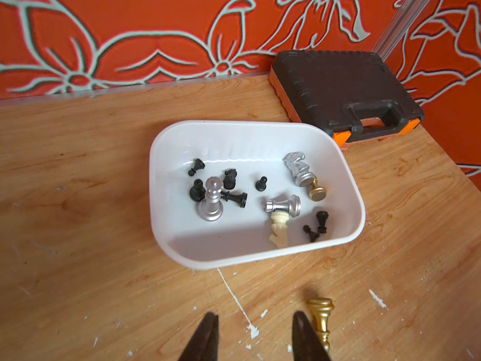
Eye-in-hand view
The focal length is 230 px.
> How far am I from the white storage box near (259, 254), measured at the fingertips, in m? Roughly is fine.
0.12 meters
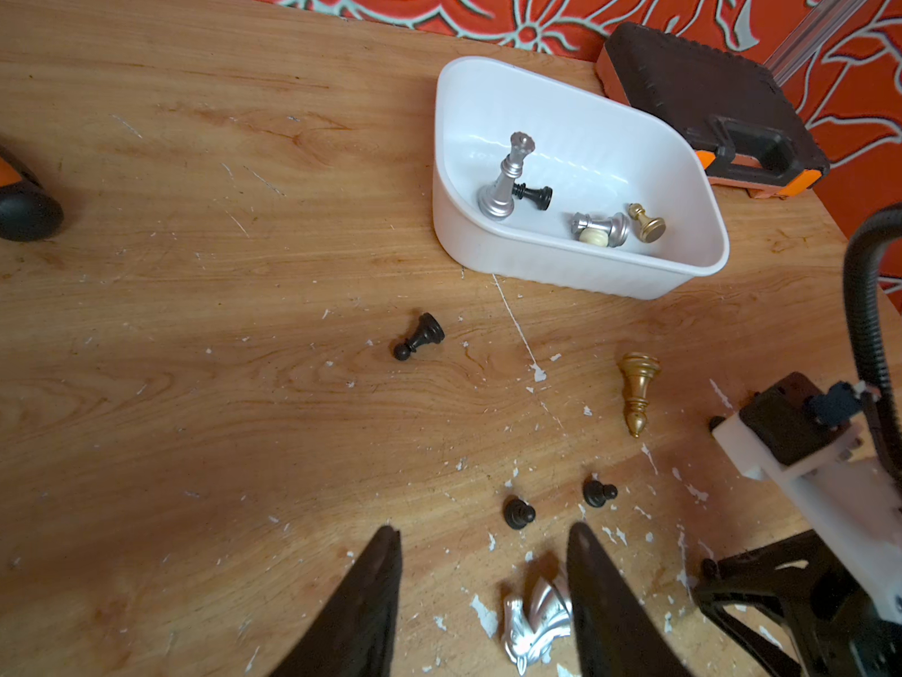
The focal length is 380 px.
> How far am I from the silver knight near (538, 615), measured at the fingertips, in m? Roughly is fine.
0.14 meters
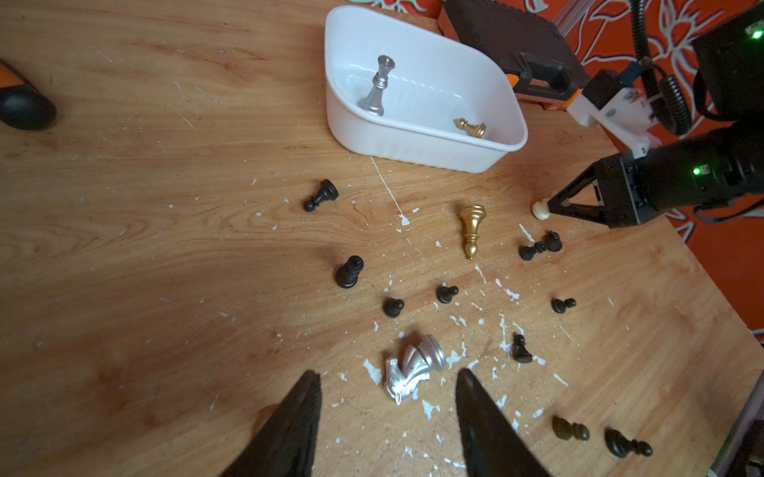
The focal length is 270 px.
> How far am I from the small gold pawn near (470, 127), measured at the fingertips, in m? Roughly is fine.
0.36 meters
